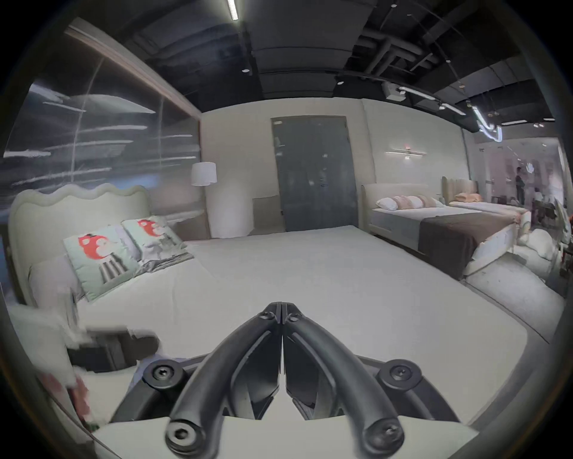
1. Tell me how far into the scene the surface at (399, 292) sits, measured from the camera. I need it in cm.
Around 41.8 centimetres.
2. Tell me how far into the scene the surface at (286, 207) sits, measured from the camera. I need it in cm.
Around 296.9 centimetres.
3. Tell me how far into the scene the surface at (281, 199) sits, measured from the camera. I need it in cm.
Around 294.2 centimetres.
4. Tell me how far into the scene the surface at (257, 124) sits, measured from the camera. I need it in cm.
Around 267.9 centimetres.
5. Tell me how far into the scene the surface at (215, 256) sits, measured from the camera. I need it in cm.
Around 94.9 centimetres.
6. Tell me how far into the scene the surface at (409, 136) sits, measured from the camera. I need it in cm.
Around 266.5 centimetres.
